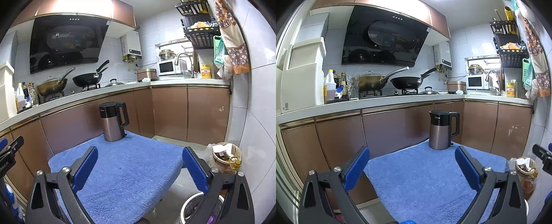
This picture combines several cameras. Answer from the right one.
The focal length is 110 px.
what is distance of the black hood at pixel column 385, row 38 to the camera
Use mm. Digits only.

730

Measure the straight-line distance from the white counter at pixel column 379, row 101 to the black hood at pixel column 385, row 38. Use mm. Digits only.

640

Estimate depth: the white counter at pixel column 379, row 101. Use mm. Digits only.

543

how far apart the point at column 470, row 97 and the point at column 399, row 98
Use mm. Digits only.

932

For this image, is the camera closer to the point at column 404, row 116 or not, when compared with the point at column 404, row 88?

yes

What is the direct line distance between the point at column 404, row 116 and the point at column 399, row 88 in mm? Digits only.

416

